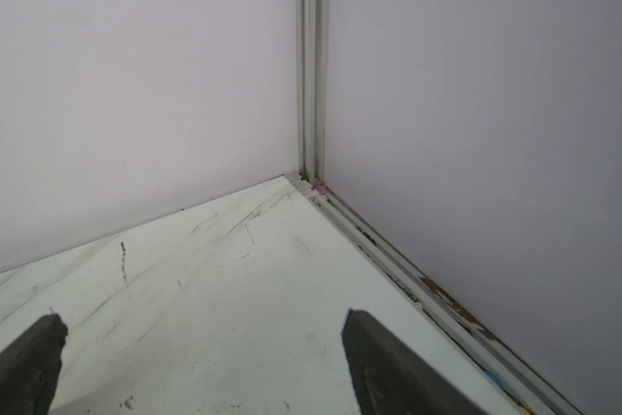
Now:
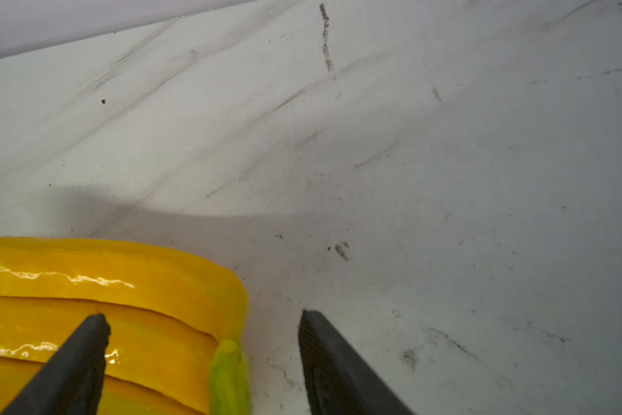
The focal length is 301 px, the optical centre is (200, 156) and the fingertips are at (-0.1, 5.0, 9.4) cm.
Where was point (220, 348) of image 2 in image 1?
out of view
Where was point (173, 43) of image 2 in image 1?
[18, 285]
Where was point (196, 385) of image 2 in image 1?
out of view
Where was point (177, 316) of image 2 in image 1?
out of view
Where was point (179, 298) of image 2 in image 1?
out of view
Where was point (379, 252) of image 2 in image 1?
[150, 394]
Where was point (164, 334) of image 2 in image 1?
out of view
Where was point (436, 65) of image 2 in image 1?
[178, 267]
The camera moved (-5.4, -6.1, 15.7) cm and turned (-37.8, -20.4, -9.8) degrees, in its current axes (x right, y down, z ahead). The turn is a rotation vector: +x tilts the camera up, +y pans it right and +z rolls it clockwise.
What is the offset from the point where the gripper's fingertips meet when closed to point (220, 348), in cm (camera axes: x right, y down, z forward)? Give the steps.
Match in image 1: out of view, so can't triangulate
Depth ≈ 12.5 cm
Right of the camera ≈ 0.8 cm
Down from the camera ≈ 7.5 cm
From the fingertips = (right, down, depth) - fingertips = (0.8, 7.5, 12.5) - (-0.1, 5.0, 9.4) = (0.9, 2.5, 3.1) cm
Would closing now pinch that exact spot? no
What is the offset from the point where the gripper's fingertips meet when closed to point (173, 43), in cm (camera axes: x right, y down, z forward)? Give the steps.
Match in image 1: (18, 285)
Lens distortion: small, but non-square pixels can throw off triangulation
Depth ≈ 30.0 cm
Right of the camera ≈ -2.7 cm
Down from the camera ≈ -10.5 cm
From the fingertips = (right, down, depth) - fingertips = (-2.7, -10.5, 30.0) - (-0.1, 5.0, 9.4) = (-2.6, -15.5, 20.6) cm
Would closing now pinch that exact spot? no
